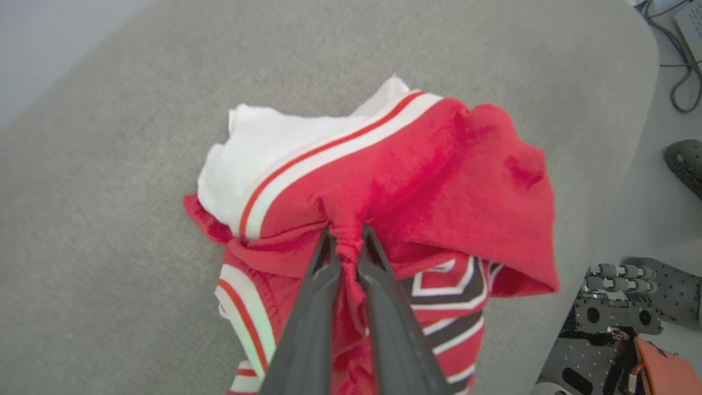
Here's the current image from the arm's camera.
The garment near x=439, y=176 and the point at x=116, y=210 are 22 cm apart.
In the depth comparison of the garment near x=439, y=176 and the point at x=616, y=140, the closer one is the garment near x=439, y=176.
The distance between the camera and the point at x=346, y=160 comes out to 12 cm.
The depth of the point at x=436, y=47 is 25 cm.
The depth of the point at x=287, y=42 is 24 cm.
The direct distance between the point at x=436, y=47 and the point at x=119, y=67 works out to 29 cm.
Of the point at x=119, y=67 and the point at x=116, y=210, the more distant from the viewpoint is the point at x=119, y=67.
